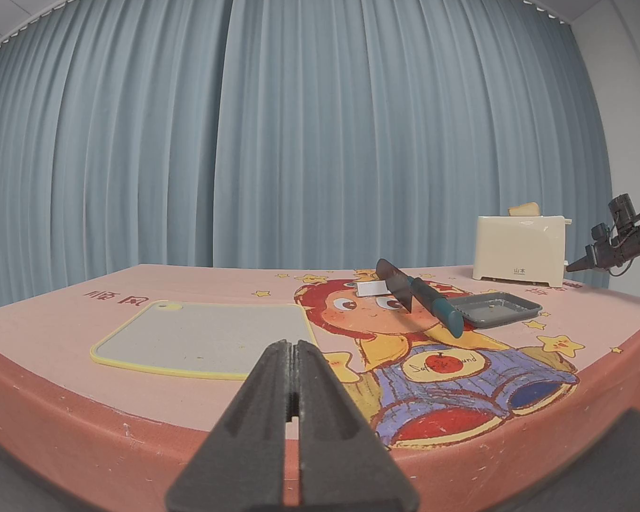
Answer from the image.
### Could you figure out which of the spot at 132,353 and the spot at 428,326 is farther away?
The spot at 428,326.

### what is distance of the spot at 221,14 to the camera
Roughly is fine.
About 91 cm.

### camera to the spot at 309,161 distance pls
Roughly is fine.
About 113 cm.

